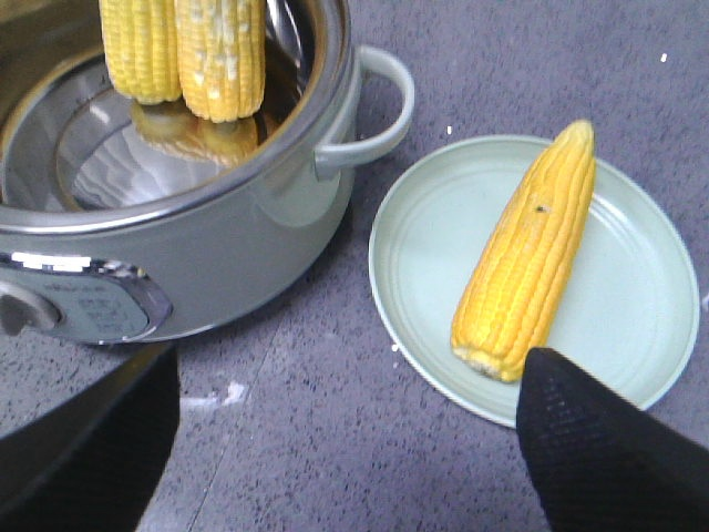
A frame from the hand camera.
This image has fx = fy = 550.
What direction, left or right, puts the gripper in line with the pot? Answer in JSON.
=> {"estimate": "left"}
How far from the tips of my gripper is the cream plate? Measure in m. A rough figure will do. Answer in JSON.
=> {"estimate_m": 0.27}
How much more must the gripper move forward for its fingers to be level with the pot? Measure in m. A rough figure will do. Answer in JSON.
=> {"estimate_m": 0.11}
